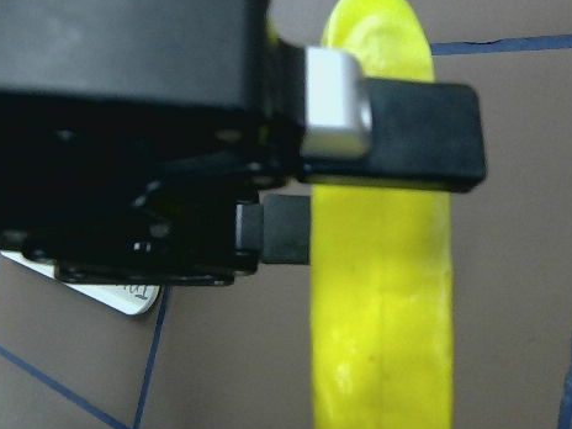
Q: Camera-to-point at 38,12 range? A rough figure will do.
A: 7 cm
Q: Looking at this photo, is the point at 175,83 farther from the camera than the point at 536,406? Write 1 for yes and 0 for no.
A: 0
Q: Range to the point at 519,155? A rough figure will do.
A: 38 cm
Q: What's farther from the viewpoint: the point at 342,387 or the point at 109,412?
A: the point at 109,412
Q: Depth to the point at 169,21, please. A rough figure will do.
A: 7 cm
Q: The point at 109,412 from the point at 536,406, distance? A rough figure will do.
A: 45 cm
